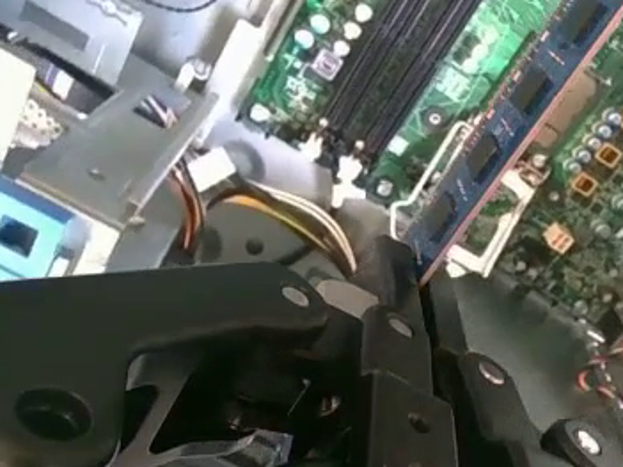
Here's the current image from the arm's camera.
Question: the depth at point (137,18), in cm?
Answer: 29.6 cm

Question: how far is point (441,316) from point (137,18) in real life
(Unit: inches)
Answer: 8.4 in

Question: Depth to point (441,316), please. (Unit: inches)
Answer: 5.2 in

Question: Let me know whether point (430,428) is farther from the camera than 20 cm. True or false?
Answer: False

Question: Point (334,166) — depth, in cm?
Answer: 34.9 cm

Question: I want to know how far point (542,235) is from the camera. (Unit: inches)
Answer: 14.4 in

